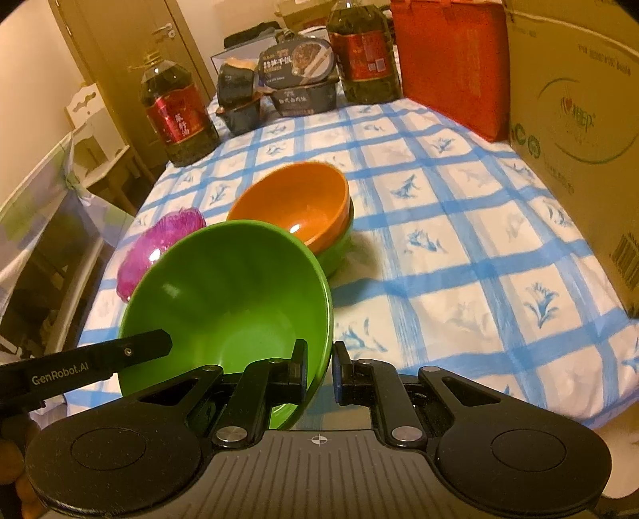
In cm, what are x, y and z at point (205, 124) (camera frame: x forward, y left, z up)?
(68.9, 30.2, 40.8)

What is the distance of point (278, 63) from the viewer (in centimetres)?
62.2

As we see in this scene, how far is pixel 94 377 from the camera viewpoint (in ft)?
0.378

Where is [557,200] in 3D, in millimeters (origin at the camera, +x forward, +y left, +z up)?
(346, -375, 120)

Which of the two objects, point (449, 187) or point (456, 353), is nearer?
point (456, 353)

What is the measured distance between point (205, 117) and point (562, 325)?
86.7 centimetres

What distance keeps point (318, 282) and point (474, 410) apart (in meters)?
0.093

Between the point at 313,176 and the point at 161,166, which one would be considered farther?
the point at 161,166

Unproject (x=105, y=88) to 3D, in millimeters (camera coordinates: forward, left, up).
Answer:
(1244, 1342, 1191)

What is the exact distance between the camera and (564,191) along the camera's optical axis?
319mm

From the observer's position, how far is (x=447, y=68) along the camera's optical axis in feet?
1.494

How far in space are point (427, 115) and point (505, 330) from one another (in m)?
0.525

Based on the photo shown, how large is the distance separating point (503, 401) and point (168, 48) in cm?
228.0

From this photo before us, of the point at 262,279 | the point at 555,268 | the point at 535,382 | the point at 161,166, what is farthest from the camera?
the point at 161,166

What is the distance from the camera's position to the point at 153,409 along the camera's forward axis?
0.061m

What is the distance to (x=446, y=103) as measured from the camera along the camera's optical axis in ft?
1.732

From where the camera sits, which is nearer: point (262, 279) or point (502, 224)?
point (262, 279)

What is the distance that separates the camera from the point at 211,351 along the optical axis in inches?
7.63

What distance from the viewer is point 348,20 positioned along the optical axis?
20.03 inches

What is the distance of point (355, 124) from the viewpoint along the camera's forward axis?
1.999ft

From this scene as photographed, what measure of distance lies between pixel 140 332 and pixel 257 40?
3.816ft

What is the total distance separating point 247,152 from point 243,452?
70.0 centimetres

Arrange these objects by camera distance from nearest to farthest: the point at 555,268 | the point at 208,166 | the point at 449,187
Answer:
the point at 555,268 < the point at 449,187 < the point at 208,166
